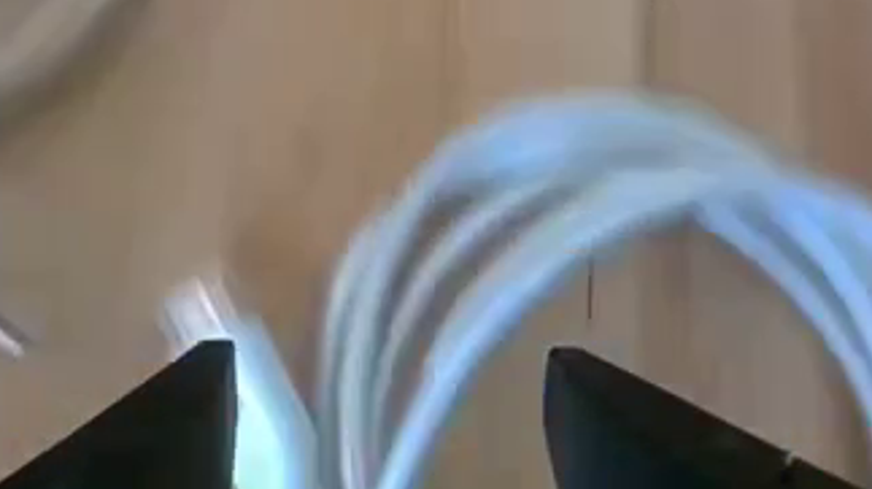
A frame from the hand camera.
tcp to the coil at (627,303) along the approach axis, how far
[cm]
Roughly 7.0 cm.
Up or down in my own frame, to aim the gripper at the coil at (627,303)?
Down.
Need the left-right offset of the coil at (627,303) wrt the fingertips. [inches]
Right by 2.2 in.
